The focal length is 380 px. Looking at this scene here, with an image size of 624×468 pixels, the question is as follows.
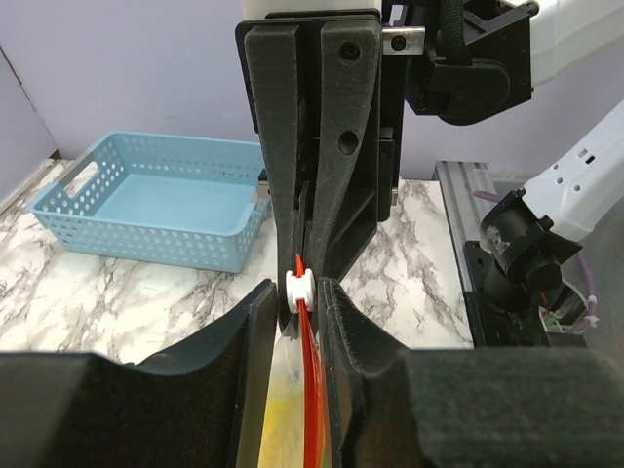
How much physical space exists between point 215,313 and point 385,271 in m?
0.231

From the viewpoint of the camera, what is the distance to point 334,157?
0.495 feet

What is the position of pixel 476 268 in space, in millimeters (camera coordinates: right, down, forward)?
(219, 40, 519)

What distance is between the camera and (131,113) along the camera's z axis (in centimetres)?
69.6

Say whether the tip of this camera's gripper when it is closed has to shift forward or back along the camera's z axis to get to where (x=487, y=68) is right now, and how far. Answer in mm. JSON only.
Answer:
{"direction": "forward", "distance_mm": 71}

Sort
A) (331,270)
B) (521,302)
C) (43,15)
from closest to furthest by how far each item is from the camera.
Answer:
(331,270) → (521,302) → (43,15)

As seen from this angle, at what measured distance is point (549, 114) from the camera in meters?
0.622

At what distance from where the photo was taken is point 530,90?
247mm

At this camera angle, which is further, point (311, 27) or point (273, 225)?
point (273, 225)

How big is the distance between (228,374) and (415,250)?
0.512 m

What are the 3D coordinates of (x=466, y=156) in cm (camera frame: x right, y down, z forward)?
(27.4, -15.0, 69.1)

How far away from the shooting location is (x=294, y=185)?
155mm

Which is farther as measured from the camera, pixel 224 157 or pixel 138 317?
pixel 224 157

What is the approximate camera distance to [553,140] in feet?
2.146

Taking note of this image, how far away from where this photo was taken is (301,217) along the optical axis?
157 millimetres

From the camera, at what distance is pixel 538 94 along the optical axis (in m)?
0.600

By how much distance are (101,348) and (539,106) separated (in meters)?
0.723

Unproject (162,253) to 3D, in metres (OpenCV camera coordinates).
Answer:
(-0.206, 0.020, 0.512)

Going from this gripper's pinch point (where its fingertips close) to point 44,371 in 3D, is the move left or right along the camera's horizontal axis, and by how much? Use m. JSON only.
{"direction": "left", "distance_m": 0.016}

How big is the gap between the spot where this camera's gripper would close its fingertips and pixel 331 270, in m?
0.029

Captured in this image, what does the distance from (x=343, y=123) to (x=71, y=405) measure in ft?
0.437

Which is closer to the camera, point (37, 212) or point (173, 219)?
point (37, 212)

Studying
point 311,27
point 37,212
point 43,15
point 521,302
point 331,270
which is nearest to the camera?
point 311,27

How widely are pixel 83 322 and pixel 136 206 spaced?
0.221 m

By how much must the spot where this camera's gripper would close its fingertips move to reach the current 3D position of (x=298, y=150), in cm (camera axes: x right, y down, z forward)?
(0.0, -5.4, 0.6)

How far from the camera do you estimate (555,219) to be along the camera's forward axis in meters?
0.358

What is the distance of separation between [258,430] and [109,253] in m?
0.510
